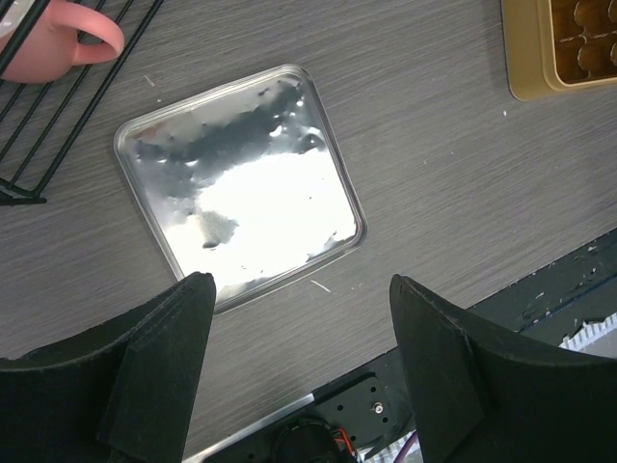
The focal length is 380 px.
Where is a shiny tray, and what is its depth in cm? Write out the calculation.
Position in the image: (241, 183)
Opposite edges: (203, 93), (285, 283)
Size in pixels = sqrt((285 - 203)^2 + (283 - 93)^2) = 207 px
Real size ≈ 19.0 cm
Depth = focal length * real size / size in pixels = 380 * 19.0 / 207 = 34.9 cm
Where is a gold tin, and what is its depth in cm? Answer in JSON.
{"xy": [528, 58], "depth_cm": 38.6}
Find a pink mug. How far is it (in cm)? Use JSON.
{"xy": [58, 43], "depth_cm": 23.7}
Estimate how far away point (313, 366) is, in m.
0.389
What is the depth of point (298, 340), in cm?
38.2
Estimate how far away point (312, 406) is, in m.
0.391
